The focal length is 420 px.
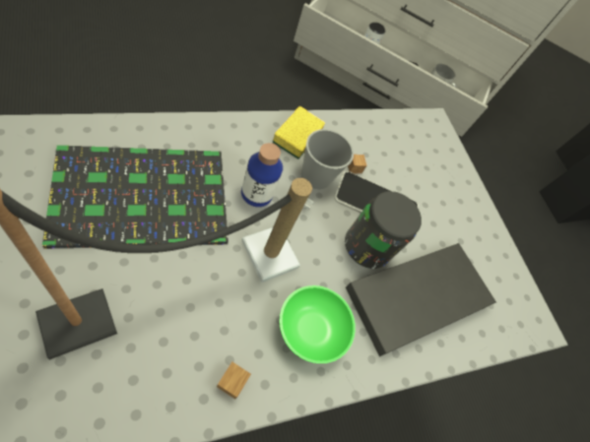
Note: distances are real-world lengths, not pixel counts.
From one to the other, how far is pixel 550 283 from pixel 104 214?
5.159 feet

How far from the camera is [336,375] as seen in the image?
58.1cm

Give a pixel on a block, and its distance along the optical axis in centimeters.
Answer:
(233, 380), 52.5 centimeters

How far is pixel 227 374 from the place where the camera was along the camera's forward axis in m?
0.526

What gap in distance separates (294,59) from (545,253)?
4.227 ft

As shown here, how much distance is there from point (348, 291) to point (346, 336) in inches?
2.97

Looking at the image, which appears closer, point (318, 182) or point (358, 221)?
point (358, 221)

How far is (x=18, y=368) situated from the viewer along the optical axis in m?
0.492

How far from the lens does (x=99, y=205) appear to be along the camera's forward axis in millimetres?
606

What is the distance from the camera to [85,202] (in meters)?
0.603

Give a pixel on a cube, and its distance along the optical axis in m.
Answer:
(358, 164), 0.748 m

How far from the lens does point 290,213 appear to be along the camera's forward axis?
515 mm

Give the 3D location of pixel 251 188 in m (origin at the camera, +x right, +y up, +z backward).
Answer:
(-0.066, 0.050, -0.644)

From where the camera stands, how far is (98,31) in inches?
63.92

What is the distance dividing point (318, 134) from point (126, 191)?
315 mm

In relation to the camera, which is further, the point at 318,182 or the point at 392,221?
the point at 318,182

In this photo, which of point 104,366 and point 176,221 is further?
point 176,221

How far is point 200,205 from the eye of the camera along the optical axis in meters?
0.647

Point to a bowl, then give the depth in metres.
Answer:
(317, 324), 0.607 metres

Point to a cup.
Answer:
(327,154)

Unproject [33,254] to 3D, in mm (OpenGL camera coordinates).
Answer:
(-215, -28, -345)
